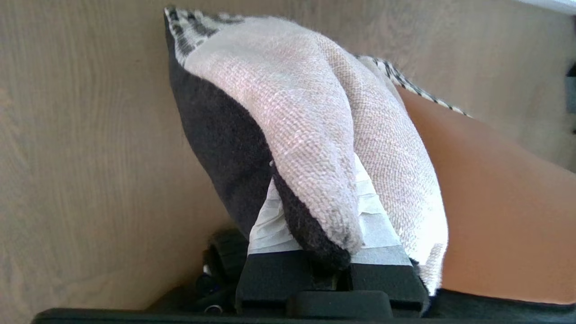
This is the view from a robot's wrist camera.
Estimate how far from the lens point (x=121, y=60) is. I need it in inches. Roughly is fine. 17
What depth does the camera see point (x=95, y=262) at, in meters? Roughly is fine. 0.48
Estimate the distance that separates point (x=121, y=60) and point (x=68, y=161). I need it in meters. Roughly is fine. 0.17
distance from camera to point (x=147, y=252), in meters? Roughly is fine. 0.52
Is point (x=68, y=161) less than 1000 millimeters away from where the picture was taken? Yes.
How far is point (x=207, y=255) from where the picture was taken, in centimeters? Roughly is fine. 52
